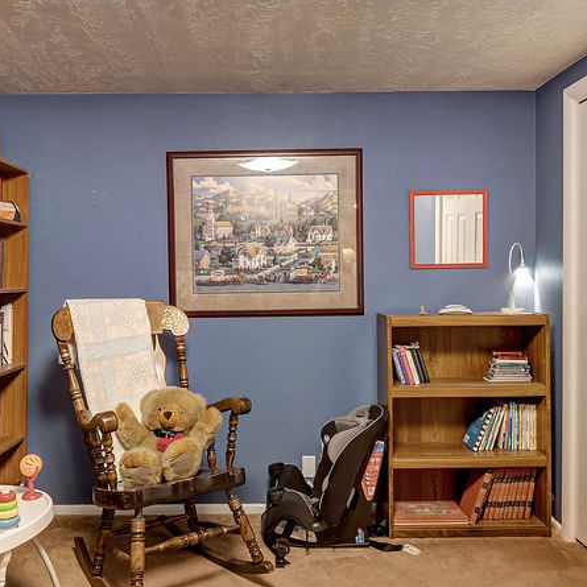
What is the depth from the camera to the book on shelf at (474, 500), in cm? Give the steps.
Opposite edges: (486, 470), (471, 524)
True size across the line of sight ≈ 28.1 cm
Size in the image = √((486 - 471)² + (524 - 470)²) = 56 px
Focal length ≈ 590 px
Distance from the camera = focal length · true size / size in the image = 590 · 28.1 / 56 = 296.1 cm
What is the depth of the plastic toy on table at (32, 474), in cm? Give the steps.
Opposite edges: (31, 453), (31, 500)
True size across the line of sight ≈ 16.8 cm
Size in the image = 500 - 453 = 47 px
Distance from the camera = focal length · true size / size in the image = 590 · 16.8 / 47 = 210.9 cm
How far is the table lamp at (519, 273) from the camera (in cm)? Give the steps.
Opposite edges: (519, 242), (513, 313)
True size across the line of sight ≈ 38.3 cm
Size in the image = √((519 - 513)² + (313 - 242)²) = 71 px
Distance from the camera = focal length · true size / size in the image = 590 · 38.3 / 71 = 318.3 cm
